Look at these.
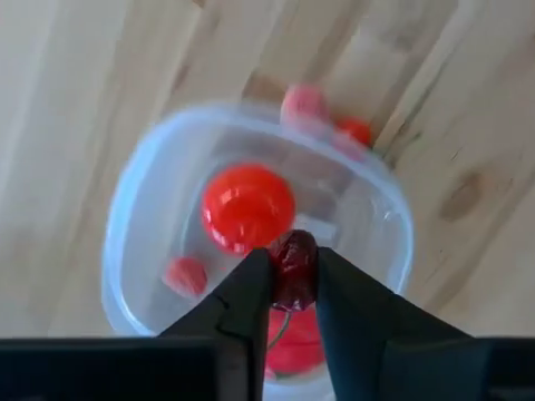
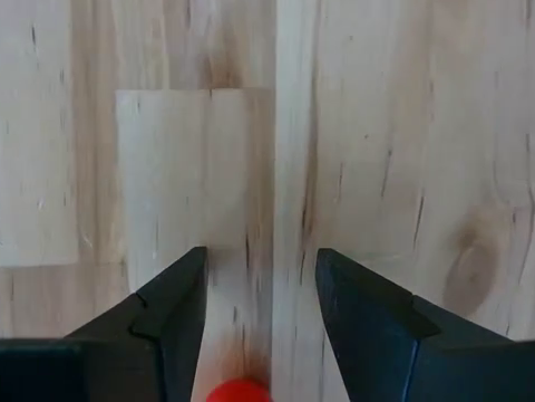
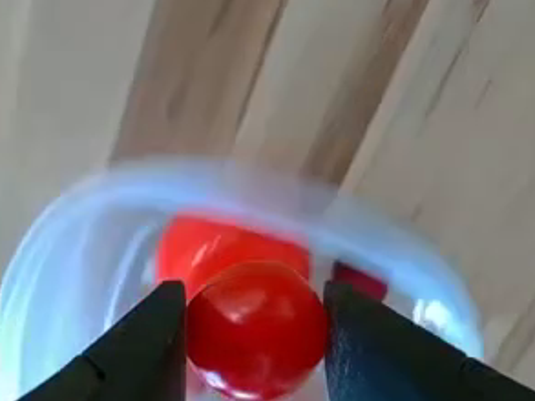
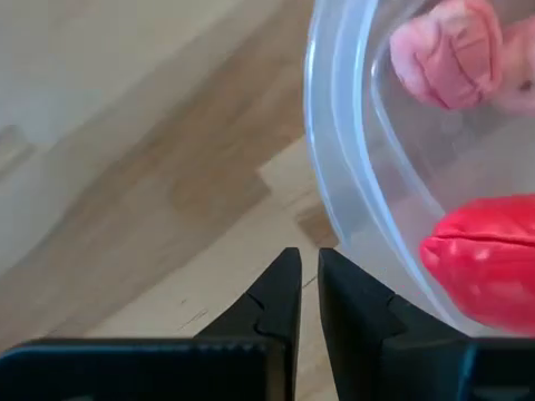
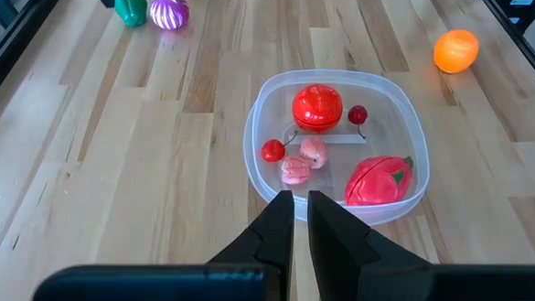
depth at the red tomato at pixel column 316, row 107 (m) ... 0.303
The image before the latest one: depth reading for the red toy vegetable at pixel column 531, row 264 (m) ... 0.105
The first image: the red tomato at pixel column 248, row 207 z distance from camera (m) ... 0.205
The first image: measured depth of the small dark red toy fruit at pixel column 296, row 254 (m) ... 0.100
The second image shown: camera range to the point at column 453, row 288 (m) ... 0.120
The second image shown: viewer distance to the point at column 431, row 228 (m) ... 0.113
